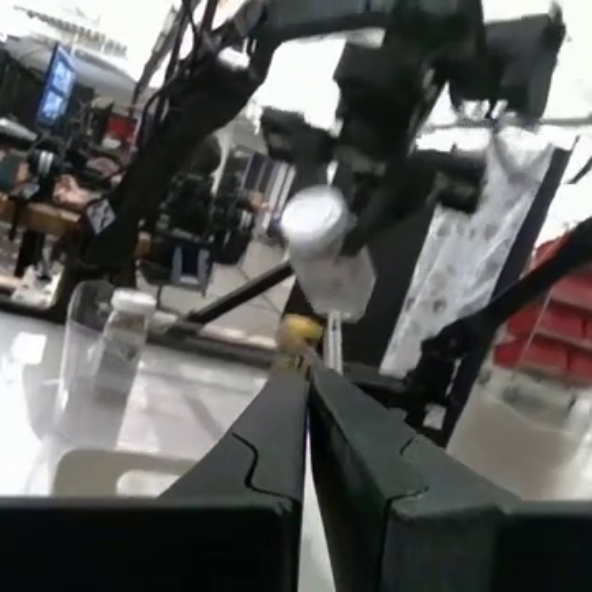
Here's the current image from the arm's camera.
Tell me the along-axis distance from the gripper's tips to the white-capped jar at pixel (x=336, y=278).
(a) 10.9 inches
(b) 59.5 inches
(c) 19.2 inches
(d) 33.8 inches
a
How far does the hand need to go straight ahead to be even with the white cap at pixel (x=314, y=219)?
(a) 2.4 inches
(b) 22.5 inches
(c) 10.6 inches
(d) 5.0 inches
c
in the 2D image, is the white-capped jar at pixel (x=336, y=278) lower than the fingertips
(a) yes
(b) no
b
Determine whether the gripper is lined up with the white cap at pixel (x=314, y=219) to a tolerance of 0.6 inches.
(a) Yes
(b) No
b
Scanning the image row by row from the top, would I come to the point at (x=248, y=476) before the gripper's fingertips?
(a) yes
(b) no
b
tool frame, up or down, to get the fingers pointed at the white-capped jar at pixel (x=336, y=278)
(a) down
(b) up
a
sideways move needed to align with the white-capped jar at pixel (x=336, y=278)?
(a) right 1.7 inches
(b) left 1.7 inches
a
